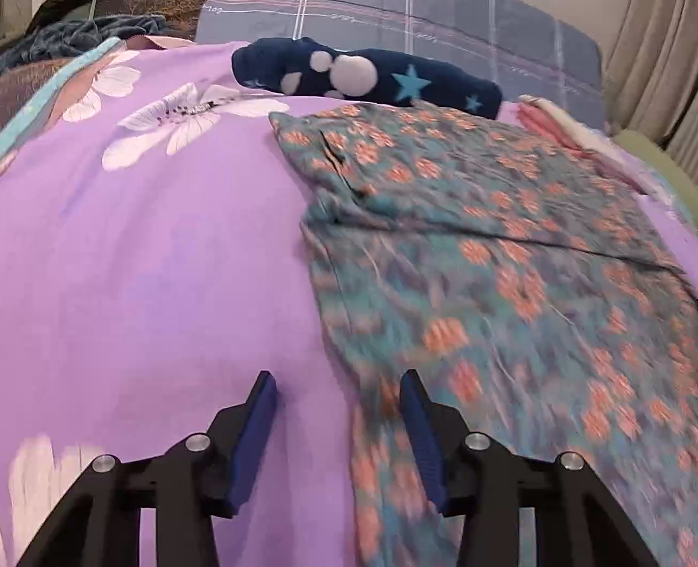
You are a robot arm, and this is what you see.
point column 562, row 276 vs point column 201, row 276 nearer - point column 201, row 276
farther from lens, point column 378, row 75 or the purple bed seen at column 128, row 270 - point column 378, row 75
line length point column 201, row 276 to the purple bed seen at column 128, row 270 - 4.8cm
depth separation point column 126, row 431 to point column 603, row 229 - 14.3cm
farther from camera (point column 397, row 426 vs point column 382, row 202) - point column 382, row 202
